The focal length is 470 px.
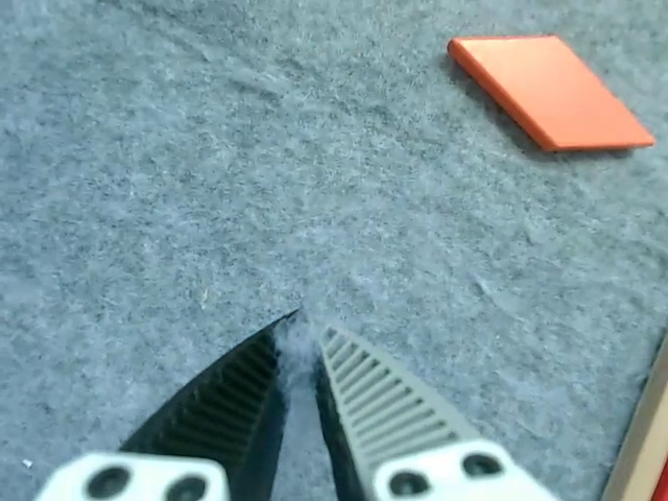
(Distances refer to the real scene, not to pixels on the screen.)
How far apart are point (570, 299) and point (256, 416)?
0.119 meters

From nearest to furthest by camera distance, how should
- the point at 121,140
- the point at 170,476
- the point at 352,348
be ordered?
the point at 170,476
the point at 352,348
the point at 121,140

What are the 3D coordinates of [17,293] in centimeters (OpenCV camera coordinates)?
(-10.3, 1.4, 15.5)

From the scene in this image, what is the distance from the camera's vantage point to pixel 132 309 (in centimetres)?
15.6

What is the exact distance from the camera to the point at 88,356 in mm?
156

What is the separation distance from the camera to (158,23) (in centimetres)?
15.4

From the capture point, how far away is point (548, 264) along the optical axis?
6.36 inches

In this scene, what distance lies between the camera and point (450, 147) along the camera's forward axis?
0.522ft

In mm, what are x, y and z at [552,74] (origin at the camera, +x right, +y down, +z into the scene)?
(69, -55, 150)

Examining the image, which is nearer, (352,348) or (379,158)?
(352,348)

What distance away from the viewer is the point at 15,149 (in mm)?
154

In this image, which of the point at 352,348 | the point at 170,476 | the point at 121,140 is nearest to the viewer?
the point at 170,476

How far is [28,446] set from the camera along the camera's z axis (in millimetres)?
155

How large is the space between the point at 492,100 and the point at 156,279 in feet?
0.416

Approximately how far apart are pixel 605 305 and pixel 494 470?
11.3cm

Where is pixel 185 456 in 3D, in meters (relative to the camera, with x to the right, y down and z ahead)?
(-0.025, 0.035, 0.080)

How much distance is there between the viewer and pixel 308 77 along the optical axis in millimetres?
156

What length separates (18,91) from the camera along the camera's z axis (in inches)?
6.03

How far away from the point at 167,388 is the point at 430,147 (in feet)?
0.390

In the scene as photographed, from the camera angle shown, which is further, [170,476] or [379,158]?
[379,158]

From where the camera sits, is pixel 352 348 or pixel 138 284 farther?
pixel 138 284

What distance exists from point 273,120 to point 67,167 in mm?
69

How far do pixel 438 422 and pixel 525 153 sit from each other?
10.8 centimetres
